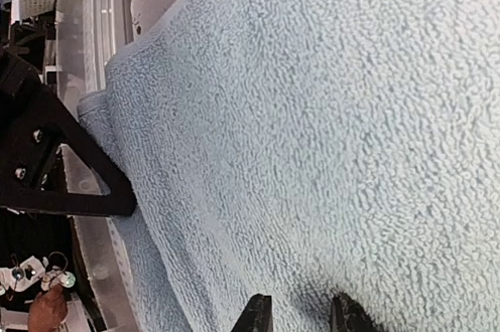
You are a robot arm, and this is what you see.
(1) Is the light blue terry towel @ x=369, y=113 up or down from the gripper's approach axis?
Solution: Shift up.
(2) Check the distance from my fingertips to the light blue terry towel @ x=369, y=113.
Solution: 2.4 in away.
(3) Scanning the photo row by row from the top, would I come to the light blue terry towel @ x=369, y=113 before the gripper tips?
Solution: Yes.
